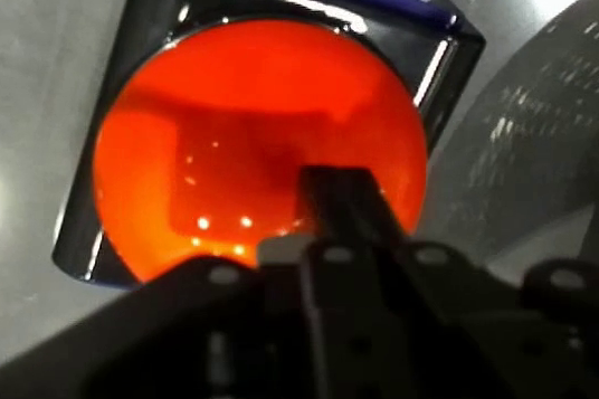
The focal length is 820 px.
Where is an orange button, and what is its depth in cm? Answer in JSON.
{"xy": [265, 97], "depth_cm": 19.3}
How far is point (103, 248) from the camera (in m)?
0.249
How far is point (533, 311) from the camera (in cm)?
10.8
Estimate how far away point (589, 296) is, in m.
0.116
